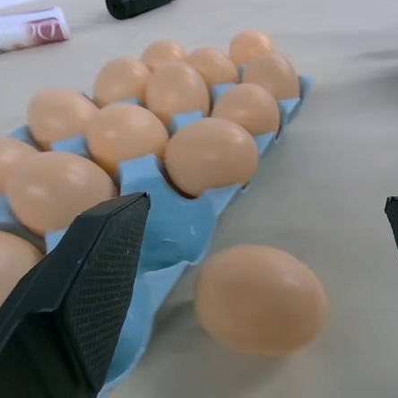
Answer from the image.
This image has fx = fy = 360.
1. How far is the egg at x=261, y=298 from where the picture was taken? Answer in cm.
Maybe 12.2 centimetres.
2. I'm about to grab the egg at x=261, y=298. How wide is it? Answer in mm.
Something like 49 millimetres.
